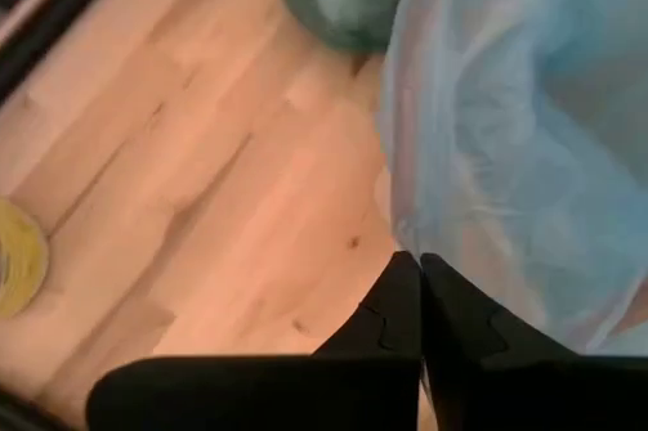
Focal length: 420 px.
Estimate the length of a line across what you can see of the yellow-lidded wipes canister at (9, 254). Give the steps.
Physical size ≈ 9.4 cm
Edge pixels: (9, 201), (9, 317)
Size in the image = 317 - 201 = 116 px
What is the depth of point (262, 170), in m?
0.392
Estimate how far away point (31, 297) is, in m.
0.348
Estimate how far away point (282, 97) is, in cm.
39.8
